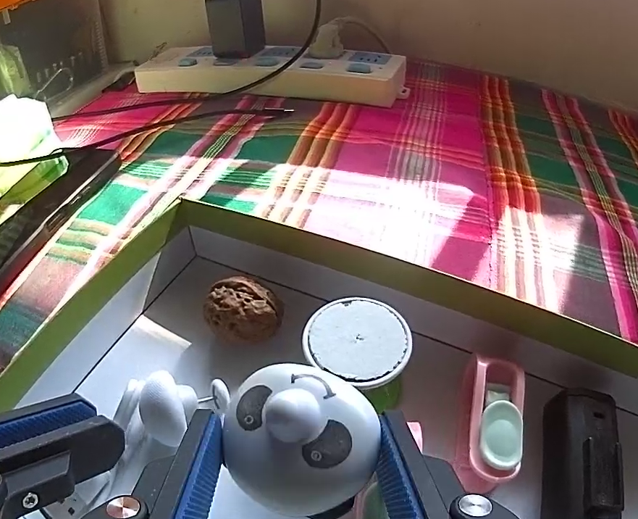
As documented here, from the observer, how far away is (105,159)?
0.891 ft

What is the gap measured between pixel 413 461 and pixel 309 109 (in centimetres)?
30.0

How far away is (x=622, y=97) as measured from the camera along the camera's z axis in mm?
373

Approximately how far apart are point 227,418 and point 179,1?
0.509 meters

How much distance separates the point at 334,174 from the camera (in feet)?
0.869

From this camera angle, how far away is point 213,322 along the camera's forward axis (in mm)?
160

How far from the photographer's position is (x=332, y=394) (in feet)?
0.360

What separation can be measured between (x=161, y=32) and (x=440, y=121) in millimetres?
370

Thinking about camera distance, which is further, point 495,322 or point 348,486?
point 495,322

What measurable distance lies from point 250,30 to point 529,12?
274 millimetres

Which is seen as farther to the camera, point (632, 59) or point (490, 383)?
point (632, 59)

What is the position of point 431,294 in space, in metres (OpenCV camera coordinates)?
(0.041, 0.012, 0.157)

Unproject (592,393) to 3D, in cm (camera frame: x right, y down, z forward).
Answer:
(9.6, 4.4, 12.9)

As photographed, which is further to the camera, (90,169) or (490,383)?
(90,169)

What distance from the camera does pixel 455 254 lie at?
0.213 meters

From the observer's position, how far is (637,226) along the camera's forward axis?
237 millimetres

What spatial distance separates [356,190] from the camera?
25.2 cm
